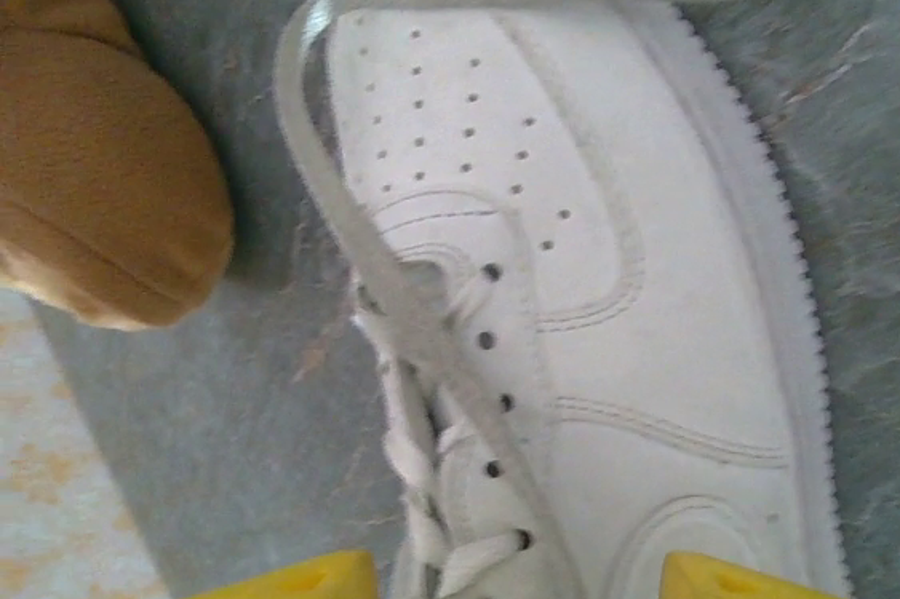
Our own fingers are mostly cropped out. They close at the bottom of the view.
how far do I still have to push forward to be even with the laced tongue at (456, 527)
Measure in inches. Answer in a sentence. To be level with the laced tongue at (456, 527), the gripper must still advance 1.0 in.
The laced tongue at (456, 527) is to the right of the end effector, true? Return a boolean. false
